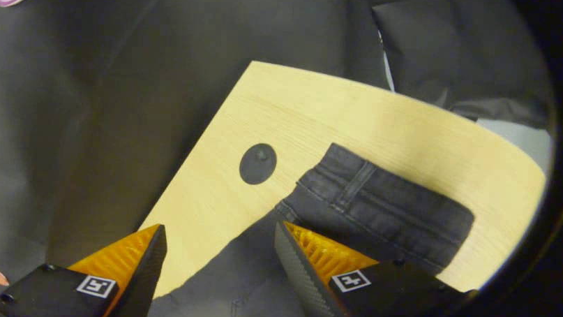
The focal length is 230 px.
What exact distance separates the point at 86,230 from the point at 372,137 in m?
0.467

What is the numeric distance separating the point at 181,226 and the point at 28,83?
0.315 m

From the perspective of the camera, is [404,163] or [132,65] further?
[132,65]

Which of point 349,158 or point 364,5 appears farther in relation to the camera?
point 364,5

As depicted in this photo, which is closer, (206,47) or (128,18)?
(128,18)

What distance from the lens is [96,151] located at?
231mm

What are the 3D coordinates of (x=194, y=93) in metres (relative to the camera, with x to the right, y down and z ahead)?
(-0.129, -0.113, 0.306)

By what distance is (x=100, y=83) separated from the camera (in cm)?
19.2

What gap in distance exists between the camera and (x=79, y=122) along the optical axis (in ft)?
0.632

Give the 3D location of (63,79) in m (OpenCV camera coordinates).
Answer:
(-0.248, -0.103, 0.150)

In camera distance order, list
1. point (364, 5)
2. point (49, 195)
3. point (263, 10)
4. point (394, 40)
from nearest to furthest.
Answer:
point (49, 195) < point (263, 10) < point (364, 5) < point (394, 40)

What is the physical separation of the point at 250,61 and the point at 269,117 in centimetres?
14.3

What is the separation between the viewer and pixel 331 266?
9.7 cm

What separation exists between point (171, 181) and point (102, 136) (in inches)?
6.16

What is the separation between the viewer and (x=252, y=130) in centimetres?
29.3

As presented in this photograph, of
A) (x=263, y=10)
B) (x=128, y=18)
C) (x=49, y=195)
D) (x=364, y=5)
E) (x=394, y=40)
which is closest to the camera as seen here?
(x=128, y=18)

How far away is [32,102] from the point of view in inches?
5.04

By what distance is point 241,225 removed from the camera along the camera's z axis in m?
0.245

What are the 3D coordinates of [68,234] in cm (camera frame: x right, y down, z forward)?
(-36.2, 18.0, 24.4)

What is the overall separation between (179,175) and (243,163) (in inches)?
5.66

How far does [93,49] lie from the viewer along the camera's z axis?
0.162 metres

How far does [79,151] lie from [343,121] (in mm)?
336

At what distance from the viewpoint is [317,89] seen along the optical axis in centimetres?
25.9
